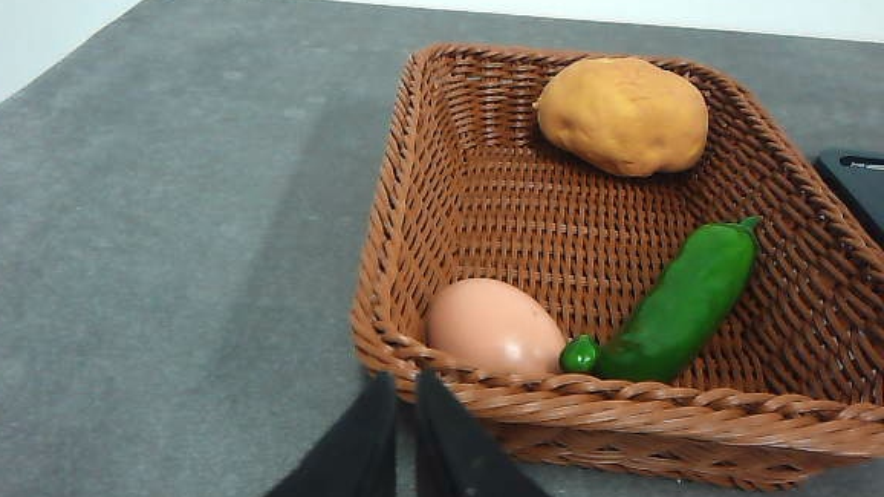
Cropping away the upper part of the picture bit by bit, which of the green pepper near (702, 283) or the lumpy orange-yellow fruit near (627, 115) is the last to remain?
Answer: The green pepper
When the lumpy orange-yellow fruit near (627, 115) is spotted after the egg near (484, 321) during a straight side-to-side glance across the photo, toward which side, right or left, is the glance moving?
Answer: Right
Compared with the right side of the image, does the left side show more or less of the lumpy orange-yellow fruit near (627, 115)?
Answer: Less
To slide the egg near (484, 321) toward the green pepper near (702, 283), which way should I push it, right or left, from the camera's view?
Answer: Right
